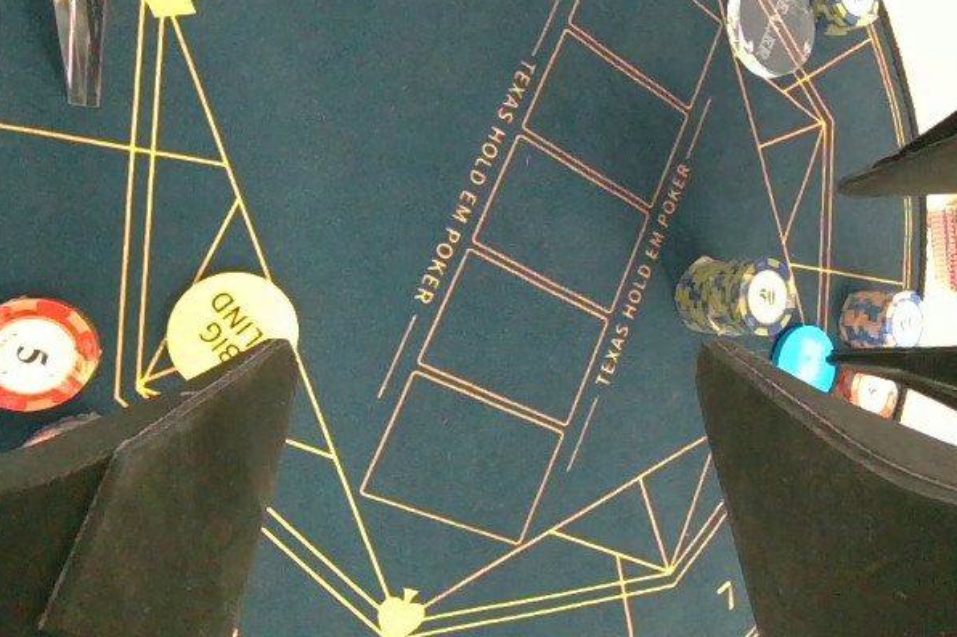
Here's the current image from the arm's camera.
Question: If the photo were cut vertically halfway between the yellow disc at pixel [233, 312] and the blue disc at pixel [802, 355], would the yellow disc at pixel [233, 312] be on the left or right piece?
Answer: left

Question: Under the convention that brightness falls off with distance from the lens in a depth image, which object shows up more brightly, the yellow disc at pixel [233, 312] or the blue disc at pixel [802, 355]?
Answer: the yellow disc

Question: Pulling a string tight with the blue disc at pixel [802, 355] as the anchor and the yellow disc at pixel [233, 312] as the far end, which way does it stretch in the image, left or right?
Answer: left

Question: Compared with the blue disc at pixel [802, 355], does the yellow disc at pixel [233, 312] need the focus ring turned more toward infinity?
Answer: no

